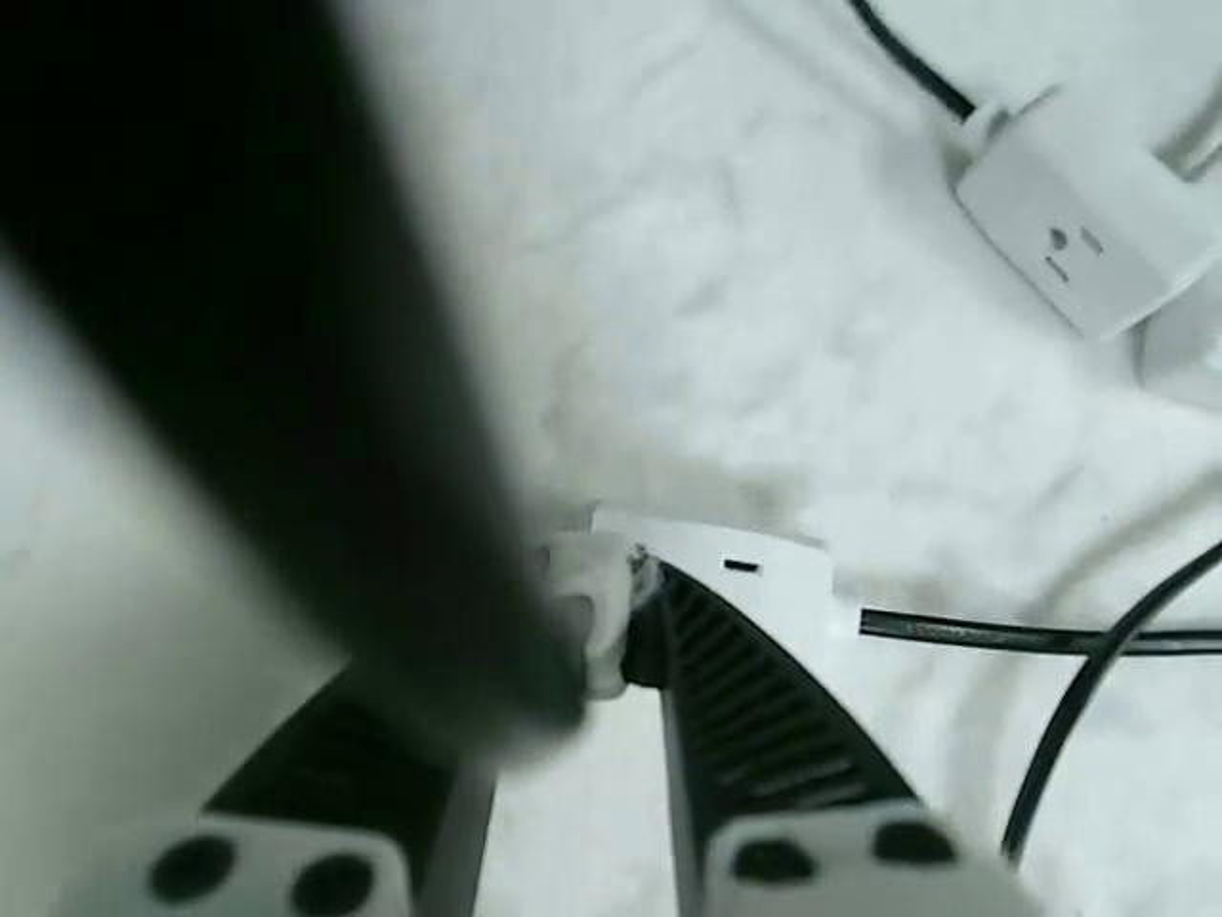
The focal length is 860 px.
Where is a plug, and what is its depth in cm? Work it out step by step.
Pixel: (1079, 205)
Opposite edges: (1000, 126), (1171, 297)
Size in pixels = sqrt((1171 - 1000)^2 + (297 - 126)^2) = 242 px
Actual size: about 5.1 cm
Distance = focal length * actual size / size in pixels = 860 * 5.1 / 242 = 18.1 cm
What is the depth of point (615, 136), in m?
0.197
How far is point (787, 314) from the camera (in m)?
0.193
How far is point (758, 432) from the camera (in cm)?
18.7
